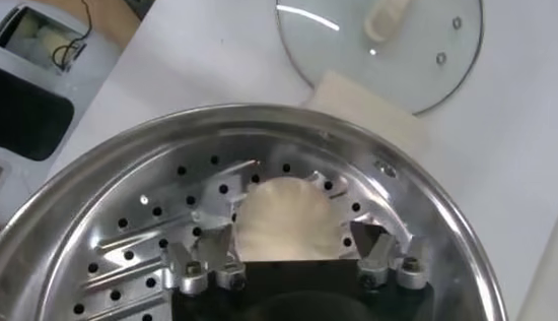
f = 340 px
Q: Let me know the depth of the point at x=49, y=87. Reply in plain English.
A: Along the camera's viewing axis, the point at x=49, y=87 is 85.6 cm out.
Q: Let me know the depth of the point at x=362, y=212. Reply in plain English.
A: Along the camera's viewing axis, the point at x=362, y=212 is 27.4 cm out.
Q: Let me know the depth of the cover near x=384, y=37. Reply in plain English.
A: Along the camera's viewing axis, the cover near x=384, y=37 is 40.6 cm out.
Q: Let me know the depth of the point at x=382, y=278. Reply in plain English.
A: Along the camera's viewing axis, the point at x=382, y=278 is 14.8 cm out.
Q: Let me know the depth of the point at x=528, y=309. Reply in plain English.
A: Along the camera's viewing axis, the point at x=528, y=309 is 43.4 cm out.
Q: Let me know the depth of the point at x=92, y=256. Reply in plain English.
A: Along the camera's viewing axis, the point at x=92, y=256 is 26.0 cm out.
